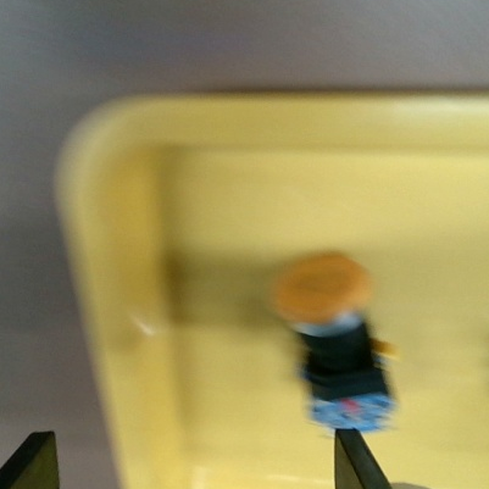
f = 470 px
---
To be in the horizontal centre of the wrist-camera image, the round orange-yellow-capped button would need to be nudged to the left.
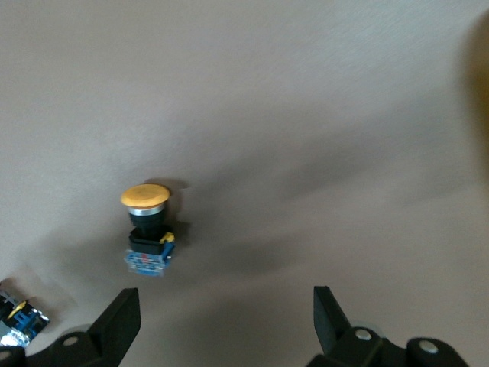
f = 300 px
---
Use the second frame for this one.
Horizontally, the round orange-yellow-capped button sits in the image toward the left.
